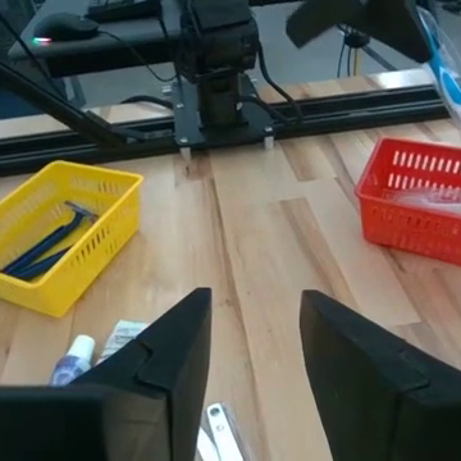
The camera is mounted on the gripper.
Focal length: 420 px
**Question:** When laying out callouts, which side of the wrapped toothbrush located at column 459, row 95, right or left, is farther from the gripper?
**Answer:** Right.

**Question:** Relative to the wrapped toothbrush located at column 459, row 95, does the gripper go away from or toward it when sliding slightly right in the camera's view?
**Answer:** Toward.

